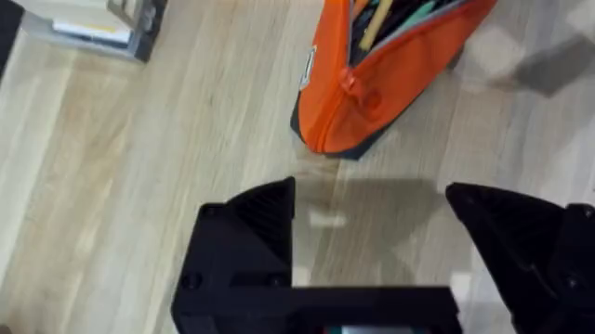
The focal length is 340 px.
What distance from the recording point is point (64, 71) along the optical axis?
390 mm

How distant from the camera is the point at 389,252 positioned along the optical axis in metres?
0.315

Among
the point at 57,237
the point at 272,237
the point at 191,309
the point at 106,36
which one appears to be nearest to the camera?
the point at 191,309

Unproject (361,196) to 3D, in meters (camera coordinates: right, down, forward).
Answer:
(0.064, 0.025, 0.324)

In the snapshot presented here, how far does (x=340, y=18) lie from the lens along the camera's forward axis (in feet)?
0.838

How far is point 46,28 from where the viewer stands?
36.3 cm

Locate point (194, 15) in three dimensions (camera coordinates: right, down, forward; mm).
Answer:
(-110, -171, 373)

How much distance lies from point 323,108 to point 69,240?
310mm

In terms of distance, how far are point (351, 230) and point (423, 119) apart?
12.7 centimetres

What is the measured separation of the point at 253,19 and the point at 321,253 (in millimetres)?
253

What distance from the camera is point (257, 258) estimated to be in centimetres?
13.5

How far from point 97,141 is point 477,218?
1.227 feet

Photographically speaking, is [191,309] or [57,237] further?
[57,237]

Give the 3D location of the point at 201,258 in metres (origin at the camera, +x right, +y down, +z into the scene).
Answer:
(-0.038, 0.035, 0.137)

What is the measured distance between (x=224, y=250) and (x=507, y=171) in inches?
11.07

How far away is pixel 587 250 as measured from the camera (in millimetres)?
143

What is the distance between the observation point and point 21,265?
0.369m

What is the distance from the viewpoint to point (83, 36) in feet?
1.148

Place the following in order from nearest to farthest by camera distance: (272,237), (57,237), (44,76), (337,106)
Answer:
1. (272,237)
2. (337,106)
3. (57,237)
4. (44,76)

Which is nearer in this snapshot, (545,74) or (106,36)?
(545,74)

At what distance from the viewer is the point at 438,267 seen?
30.7 cm

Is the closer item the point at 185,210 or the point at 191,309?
the point at 191,309

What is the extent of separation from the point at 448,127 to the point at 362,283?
6.61 inches
